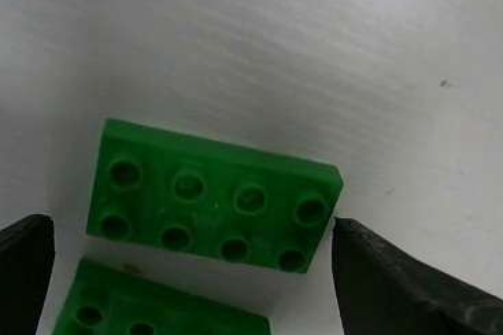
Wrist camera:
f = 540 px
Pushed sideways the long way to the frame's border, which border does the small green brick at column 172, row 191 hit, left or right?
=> right
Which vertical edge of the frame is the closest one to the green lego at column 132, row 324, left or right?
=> left
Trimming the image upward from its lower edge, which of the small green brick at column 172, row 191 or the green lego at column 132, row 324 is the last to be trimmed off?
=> the small green brick
